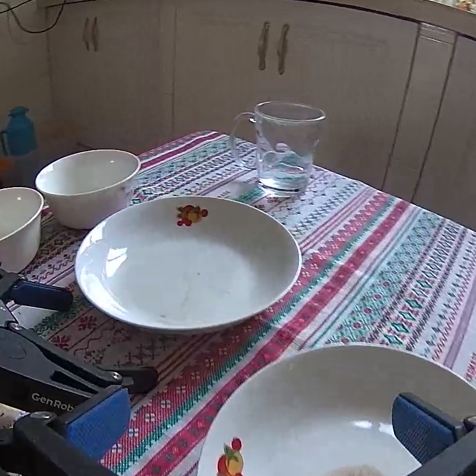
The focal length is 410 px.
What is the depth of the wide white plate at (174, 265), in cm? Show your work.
True span ≈ 17.9 cm
Opposite edges: (75, 264), (300, 264)
Span in pixels = 300 − 75 = 225 px
Distance from the camera = focal length × true span ÷ span in pixels = 410 × 17.9 ÷ 225 = 32.6 cm
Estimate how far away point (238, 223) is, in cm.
37.8
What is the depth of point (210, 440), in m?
0.19
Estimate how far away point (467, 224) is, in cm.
90.6
